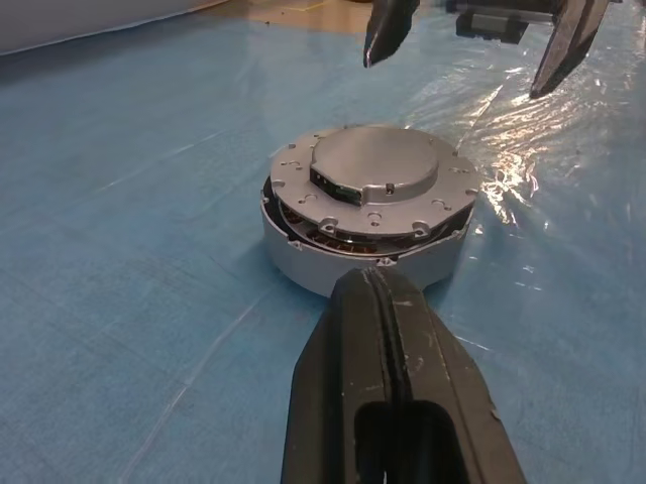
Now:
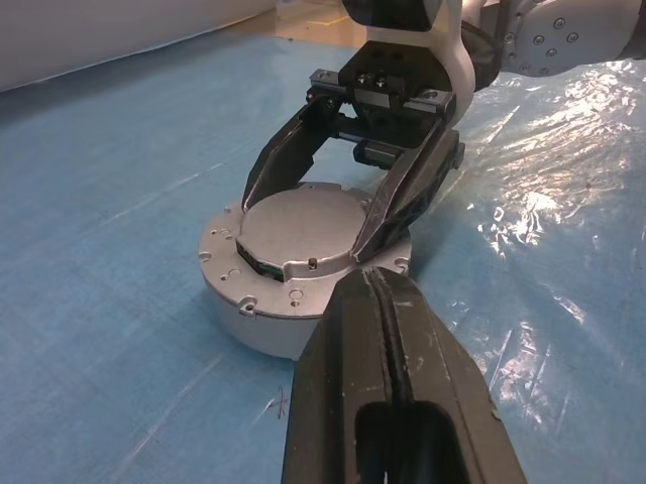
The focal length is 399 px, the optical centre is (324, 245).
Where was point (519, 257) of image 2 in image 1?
[525, 212]
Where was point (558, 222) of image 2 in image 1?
[556, 183]
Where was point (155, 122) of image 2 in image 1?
[139, 96]
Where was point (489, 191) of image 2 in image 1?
[487, 156]
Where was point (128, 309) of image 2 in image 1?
[142, 269]
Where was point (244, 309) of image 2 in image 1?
moved
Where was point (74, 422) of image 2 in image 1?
[101, 379]
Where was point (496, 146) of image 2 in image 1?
[487, 119]
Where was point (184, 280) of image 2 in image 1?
[199, 240]
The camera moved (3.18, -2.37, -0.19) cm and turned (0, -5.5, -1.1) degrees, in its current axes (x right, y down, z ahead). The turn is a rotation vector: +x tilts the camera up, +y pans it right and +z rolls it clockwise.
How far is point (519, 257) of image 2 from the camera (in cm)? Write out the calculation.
Same point in image 1: (525, 212)
Lens distortion: small
With the camera's turn undone = (525, 212) rotated by (0, 5.5, 1.1) degrees = (576, 215)
Parallax in x = 576 − 519 = 57 px
Pixels from centre = 576 − 324 = 252 px
Depth = (focal length × move right − pixels from centre × move ahead) / parallax = (399 × 3.18 − 252 × (-0.19)) / 57 = (1268.82 − (-47.88)) / 57 = 1316.7 / 57 = 23.1 cm
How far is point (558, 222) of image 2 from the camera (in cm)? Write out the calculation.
Same point in image 1: (556, 183)
Lens distortion: small
With the camera's turn undone = (556, 183) rotated by (0, 5.5, 1.1) degrees = (612, 184)
Parallax in x = 612 − 558 = 54 px
Pixels from centre = 612 − 324 = 288 px
Depth = (focal length × move right − pixels from centre × move ahead) / parallax = (399 × 3.18 − 288 × (-0.19)) / 54 = (1268.82 − (-54.72)) / 54 = 1323.54 / 54 = 24.5 cm
